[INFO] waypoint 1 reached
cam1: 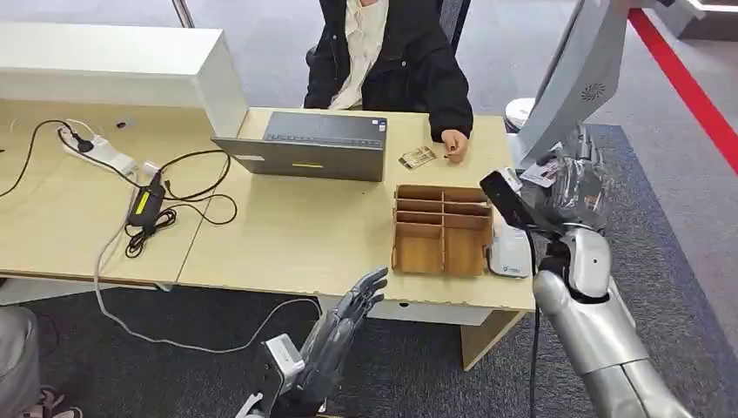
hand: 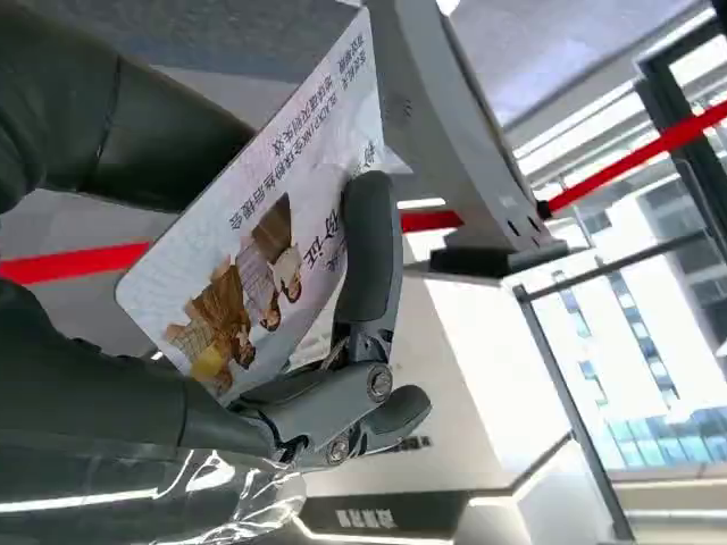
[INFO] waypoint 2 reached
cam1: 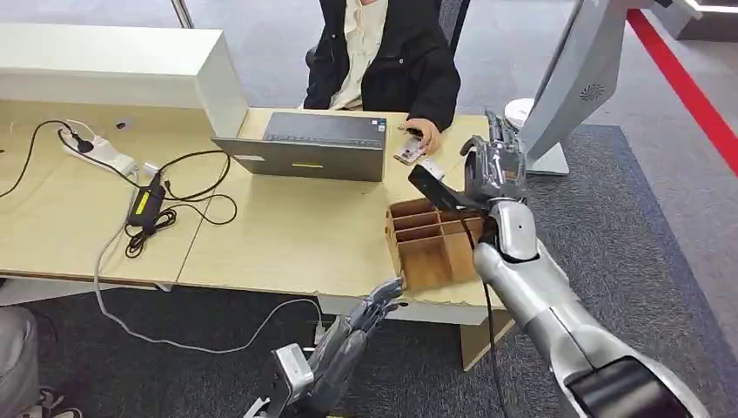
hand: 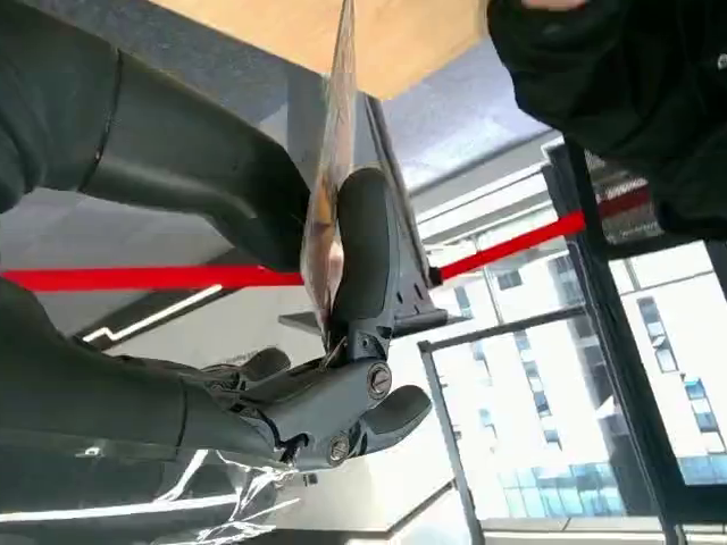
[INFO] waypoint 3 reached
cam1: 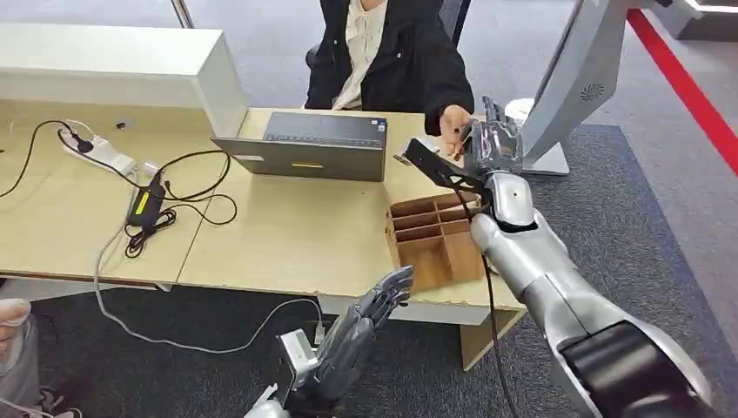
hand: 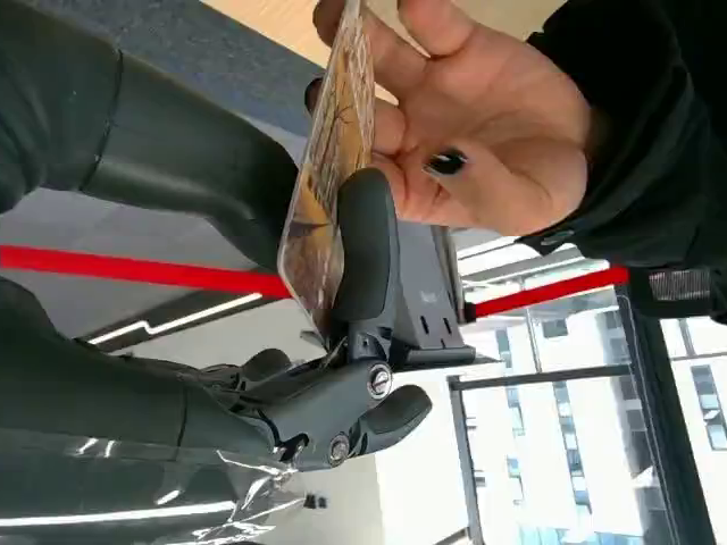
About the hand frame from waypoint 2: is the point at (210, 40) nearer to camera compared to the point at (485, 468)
yes

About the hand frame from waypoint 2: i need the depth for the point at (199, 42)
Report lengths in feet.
About 4.8ft from the camera.

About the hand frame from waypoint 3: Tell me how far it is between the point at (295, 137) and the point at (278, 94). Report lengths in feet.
Close to 1.0ft.

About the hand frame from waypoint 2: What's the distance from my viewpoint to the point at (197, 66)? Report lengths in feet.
5.1ft.

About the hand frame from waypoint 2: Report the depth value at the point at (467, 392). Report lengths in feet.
The depth is 12.4ft.

